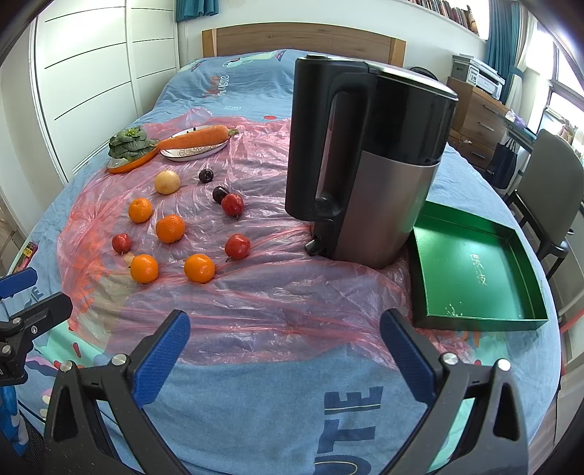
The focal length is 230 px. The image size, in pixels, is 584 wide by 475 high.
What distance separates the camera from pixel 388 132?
156 millimetres

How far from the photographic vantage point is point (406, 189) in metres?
0.19

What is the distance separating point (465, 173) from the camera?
0.49 meters

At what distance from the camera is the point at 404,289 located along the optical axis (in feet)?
0.82

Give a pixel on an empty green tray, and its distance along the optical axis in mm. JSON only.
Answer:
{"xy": [474, 270], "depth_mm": 267}

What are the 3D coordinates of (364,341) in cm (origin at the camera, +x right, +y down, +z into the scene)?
(8.3, 10.0, 20.8)

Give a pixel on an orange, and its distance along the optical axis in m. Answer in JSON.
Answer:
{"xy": [199, 268], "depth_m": 0.255}

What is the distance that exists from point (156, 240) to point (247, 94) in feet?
3.06

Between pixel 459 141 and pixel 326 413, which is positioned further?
pixel 459 141

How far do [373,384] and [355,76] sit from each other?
26.5 centimetres

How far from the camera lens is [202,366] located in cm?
19.3

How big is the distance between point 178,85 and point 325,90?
4.343ft

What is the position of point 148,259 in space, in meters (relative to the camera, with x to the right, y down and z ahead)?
(-0.182, 0.019, 0.259)

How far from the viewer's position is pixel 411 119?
0.14 m

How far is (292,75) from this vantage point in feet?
2.97

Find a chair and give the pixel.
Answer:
(547, 190)

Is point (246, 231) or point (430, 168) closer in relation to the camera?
point (430, 168)

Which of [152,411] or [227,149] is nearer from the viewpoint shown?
[152,411]

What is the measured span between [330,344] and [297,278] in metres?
0.09

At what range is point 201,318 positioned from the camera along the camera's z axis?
0.23m
